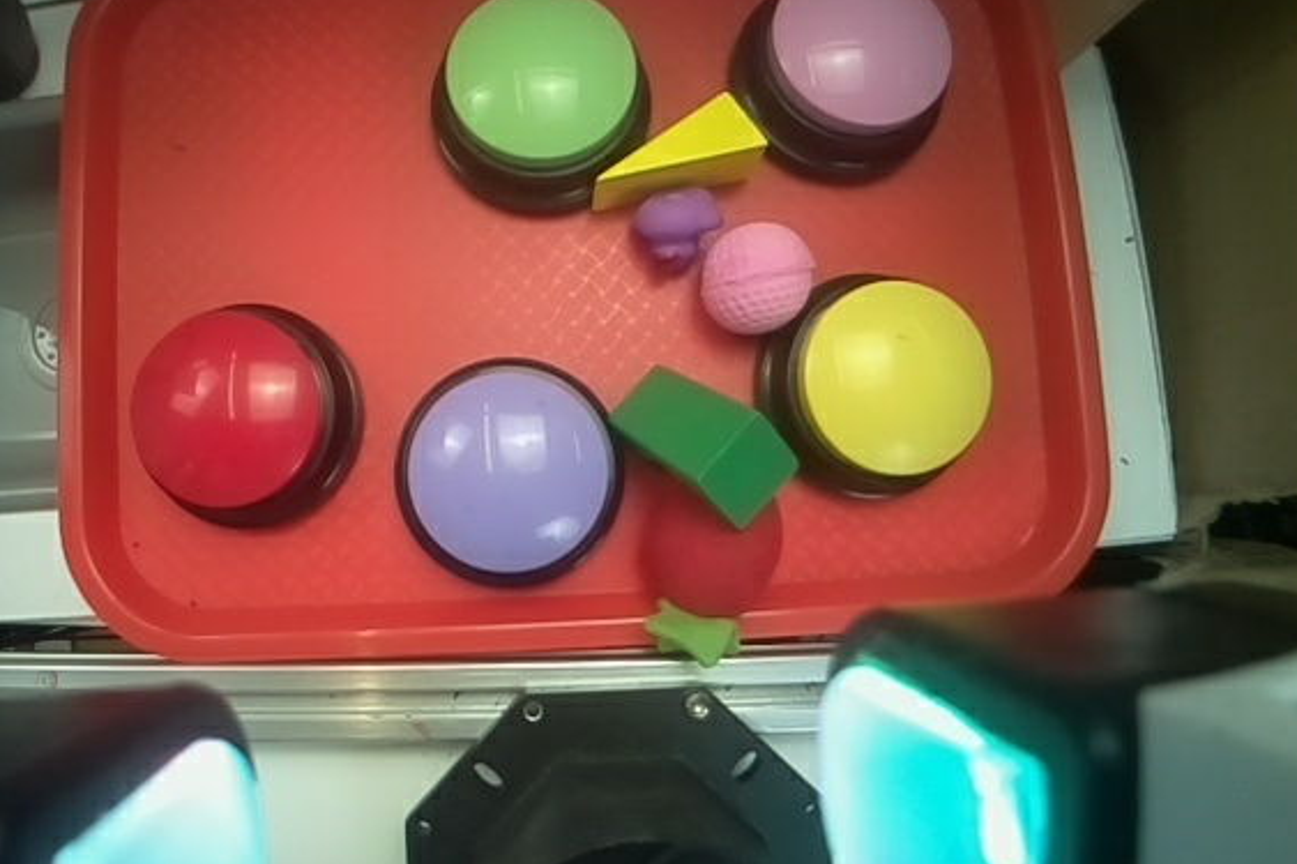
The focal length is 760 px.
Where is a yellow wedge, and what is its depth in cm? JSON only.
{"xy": [685, 153], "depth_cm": 27.5}
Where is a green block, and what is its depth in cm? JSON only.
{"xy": [703, 443], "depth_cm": 24.1}
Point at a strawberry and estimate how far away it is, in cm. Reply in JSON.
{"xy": [715, 561], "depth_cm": 25.9}
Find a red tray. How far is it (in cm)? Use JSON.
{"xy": [199, 127], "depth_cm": 30.4}
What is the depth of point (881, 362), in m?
0.27
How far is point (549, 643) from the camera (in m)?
0.28
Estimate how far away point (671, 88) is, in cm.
30.9
